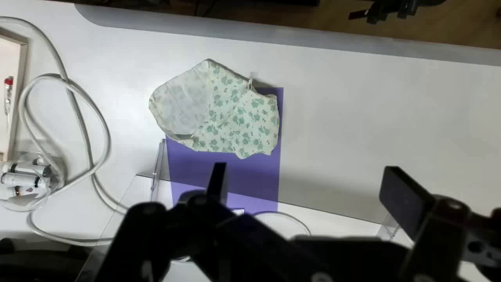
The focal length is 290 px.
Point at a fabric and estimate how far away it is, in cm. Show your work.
Pixel: (214, 116)
Edges: (162, 85), (277, 142)
Size in pixels = √((277 - 162)² + (142 - 85)²) = 128 px
Actual size ≈ 26.6 cm
Distance from the camera = focal length · actual size / size in pixels = 290 · 26.6 / 128 = 60.3 cm
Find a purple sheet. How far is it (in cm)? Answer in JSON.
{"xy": [253, 172], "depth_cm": 68.7}
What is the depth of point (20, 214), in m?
0.67
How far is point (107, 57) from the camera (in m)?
0.57
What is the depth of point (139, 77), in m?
0.58
